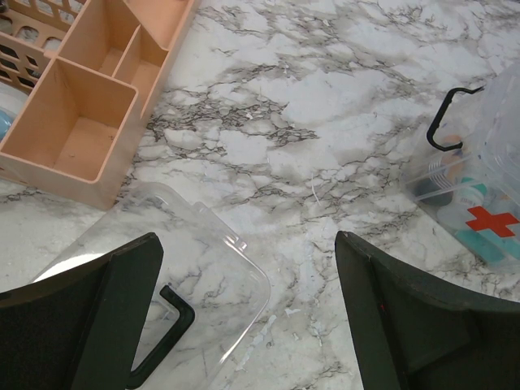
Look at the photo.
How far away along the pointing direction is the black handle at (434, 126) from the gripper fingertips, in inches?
~8.5 in

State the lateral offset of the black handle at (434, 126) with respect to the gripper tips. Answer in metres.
0.208 m to the right

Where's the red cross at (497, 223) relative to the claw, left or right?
right

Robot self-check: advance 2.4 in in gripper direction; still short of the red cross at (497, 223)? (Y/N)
Y

